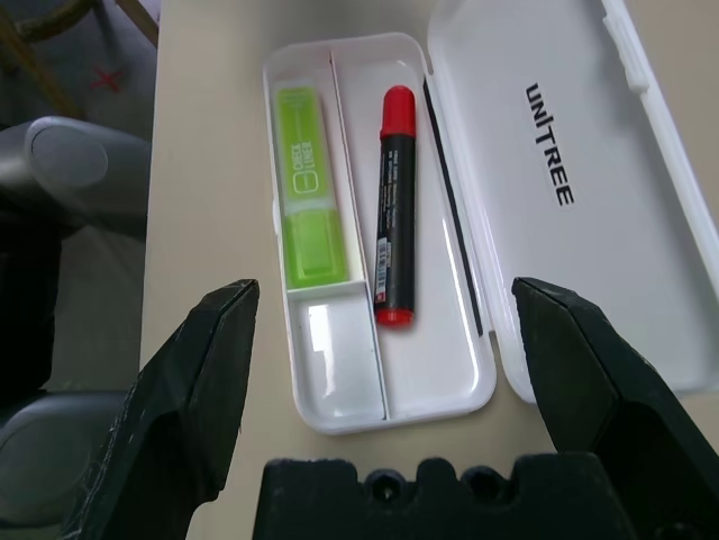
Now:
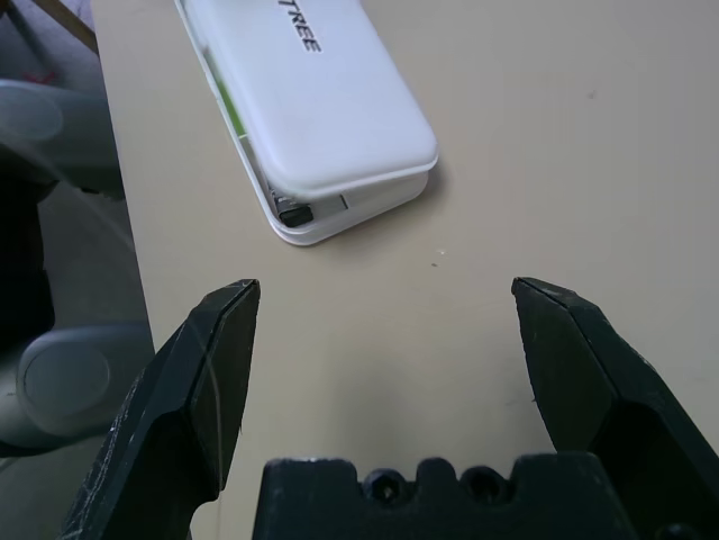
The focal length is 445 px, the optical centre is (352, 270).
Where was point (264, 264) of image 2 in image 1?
[277, 447]
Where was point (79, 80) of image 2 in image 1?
[143, 82]
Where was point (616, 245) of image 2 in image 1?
hidden
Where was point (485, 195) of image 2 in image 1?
hidden
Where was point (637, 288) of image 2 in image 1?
out of view
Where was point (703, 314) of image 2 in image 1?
out of view
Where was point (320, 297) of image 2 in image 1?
hidden
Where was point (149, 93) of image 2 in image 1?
[194, 210]
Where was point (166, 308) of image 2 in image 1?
hidden
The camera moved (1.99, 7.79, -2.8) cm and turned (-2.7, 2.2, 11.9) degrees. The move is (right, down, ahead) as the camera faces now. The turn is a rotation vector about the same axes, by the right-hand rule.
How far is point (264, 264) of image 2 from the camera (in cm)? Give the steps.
Match in image 1: (277, 447)
Lens distortion: small
With the camera's turn undone = (277, 447) rotated by (2.7, -2.2, -11.9) degrees = (297, 437)
Shift in y = 437 - 264 = 173 px
Pixels from centre = 437 - 270 = 167 px
Depth = (focal length * move down - pixels from centre * move ahead) / shift = (445 * 7.79 - 167 * (-2.8)) / 173 = (3466.55 - (-467.6)) / 173 = 3934.15 / 173 = 22.7 cm
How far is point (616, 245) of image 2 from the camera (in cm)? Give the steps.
Match in image 1: hidden, so can't triangulate
Depth by eye: about 22.1 cm
